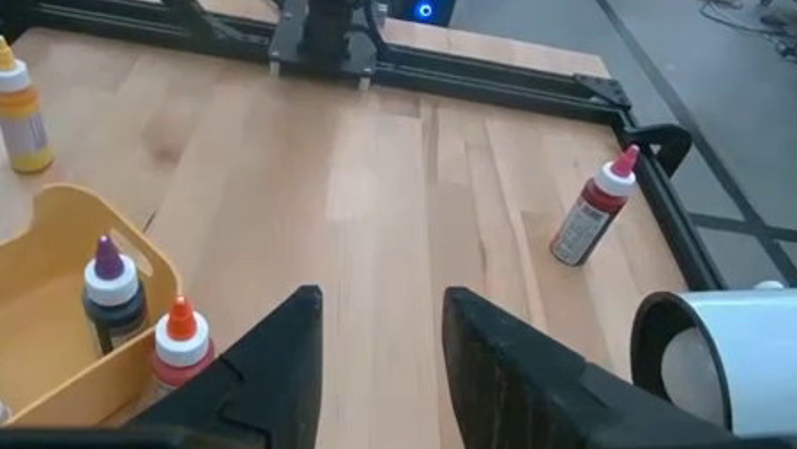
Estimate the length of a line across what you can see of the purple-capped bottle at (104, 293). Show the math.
Real size ≈ 3.3 cm
Edges: (83, 301), (140, 282)
Apparent size = sqrt((140 - 83)^2 + (301 - 282)^2) = 60 px
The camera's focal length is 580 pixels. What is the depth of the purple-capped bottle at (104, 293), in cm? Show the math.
Depth = focal length * real size / apparent size = 580 * 3.3 / 60 = 31.9 cm
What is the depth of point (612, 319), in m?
0.473
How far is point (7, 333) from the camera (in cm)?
37.9
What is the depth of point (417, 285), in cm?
47.0
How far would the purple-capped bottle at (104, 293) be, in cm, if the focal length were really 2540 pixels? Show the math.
Depth = focal length * real size / apparent size = 2540 * 3.3 / 60 = 139.7 cm
